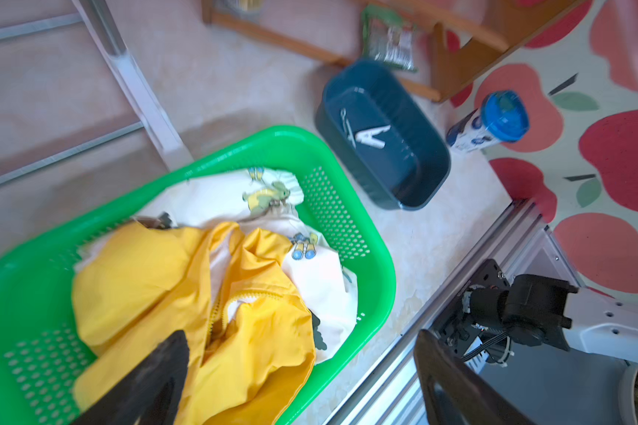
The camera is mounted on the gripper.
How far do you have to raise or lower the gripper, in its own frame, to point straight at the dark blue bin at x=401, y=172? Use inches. down 3.2
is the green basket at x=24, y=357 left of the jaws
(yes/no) yes
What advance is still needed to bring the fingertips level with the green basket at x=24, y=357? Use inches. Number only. 2.9
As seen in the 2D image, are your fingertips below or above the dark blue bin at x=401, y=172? below
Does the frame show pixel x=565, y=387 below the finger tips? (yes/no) yes
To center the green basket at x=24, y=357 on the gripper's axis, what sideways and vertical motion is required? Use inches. left 9.6; down 5.0
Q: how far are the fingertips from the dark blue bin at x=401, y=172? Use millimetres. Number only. 440
